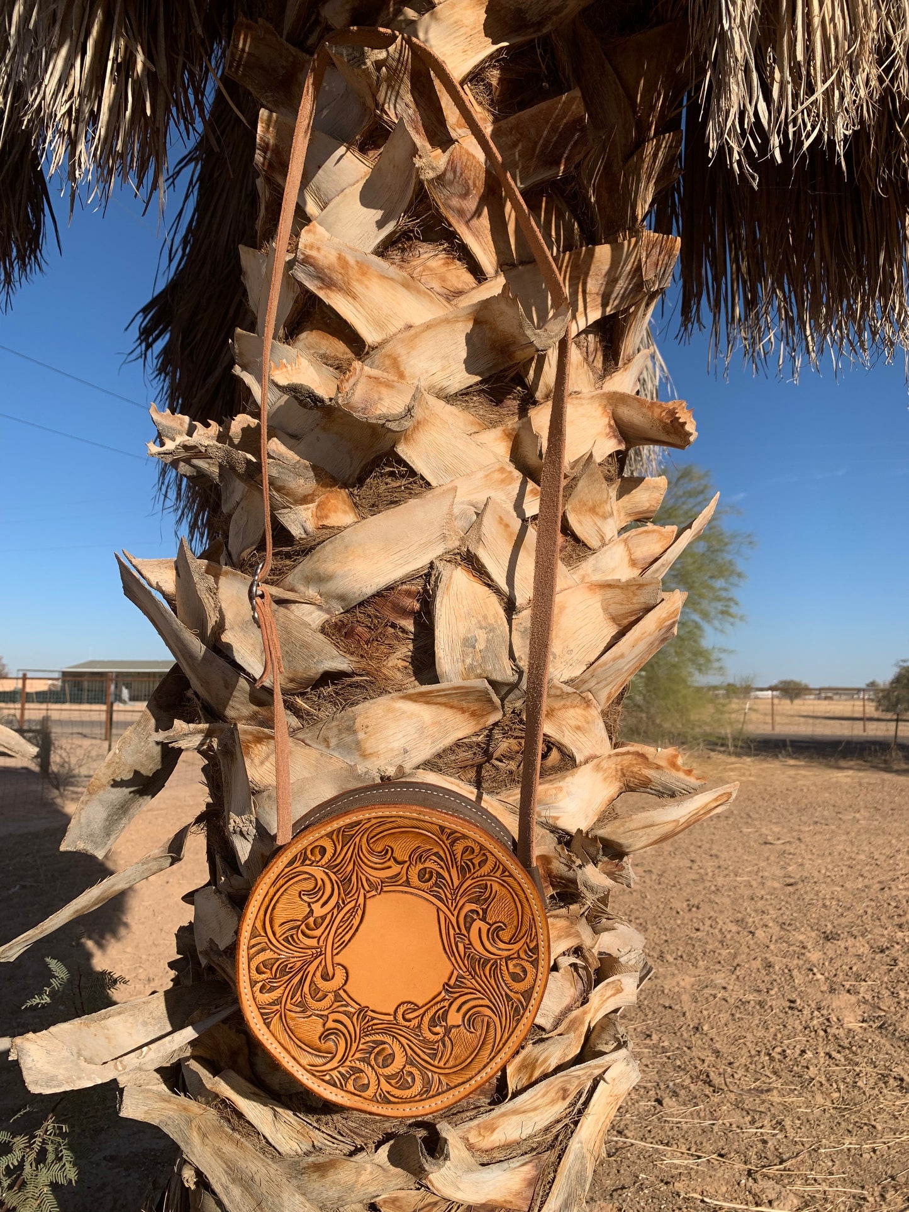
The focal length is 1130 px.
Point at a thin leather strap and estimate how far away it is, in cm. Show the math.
Position in the image: (550, 457)
Edges: (393, 33), (526, 863)
Size in pixels = sqrt((526 - 393)**2 + (863 - 33)**2) = 841 px
Physical size ~ 58.3 cm
Distance = focal length * physical size / size in pixels = 1130 * 58.3 / 841 = 78.3 cm
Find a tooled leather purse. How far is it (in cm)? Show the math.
Position in the image: (404, 858)
Edges: (389, 1112), (433, 58)
Size in pixels = sqrt((433 - 389)**2 + (1112 - 58)**2) = 1055 px
Physical size ~ 67.2 cm
Distance = focal length * physical size / size in pixels = 1130 * 67.2 / 1055 = 72.0 cm
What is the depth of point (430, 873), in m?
0.72
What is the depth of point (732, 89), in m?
0.87
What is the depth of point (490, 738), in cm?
81.5
